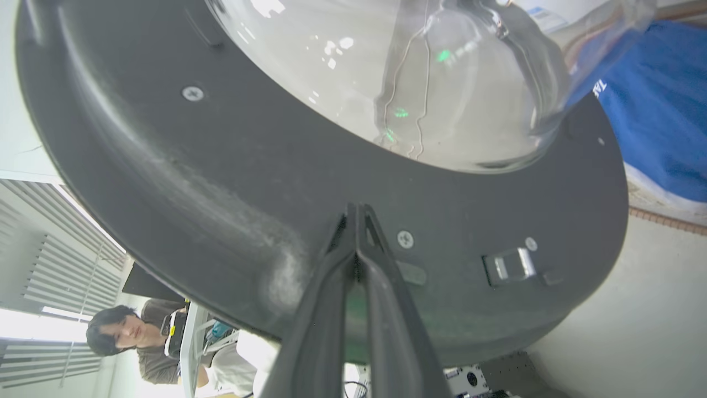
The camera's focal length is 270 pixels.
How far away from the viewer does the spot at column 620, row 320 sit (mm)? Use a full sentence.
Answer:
Seen from the camera, the spot at column 620, row 320 lies at a depth of 445 millimeters.
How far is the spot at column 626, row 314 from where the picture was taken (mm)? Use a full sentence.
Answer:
Along the camera's viewing axis, the spot at column 626, row 314 is 436 millimeters out.
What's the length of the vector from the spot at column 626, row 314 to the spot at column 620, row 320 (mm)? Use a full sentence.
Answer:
The distance of the spot at column 626, row 314 from the spot at column 620, row 320 is about 18 millimeters.
